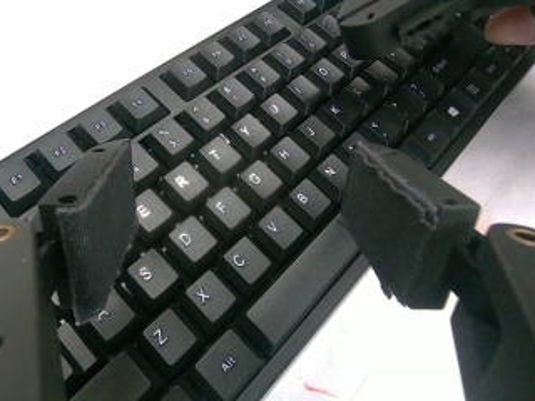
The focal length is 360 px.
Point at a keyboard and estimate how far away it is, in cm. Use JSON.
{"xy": [246, 117], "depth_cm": 15.9}
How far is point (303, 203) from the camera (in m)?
0.146
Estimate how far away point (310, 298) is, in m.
0.132
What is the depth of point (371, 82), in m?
0.180
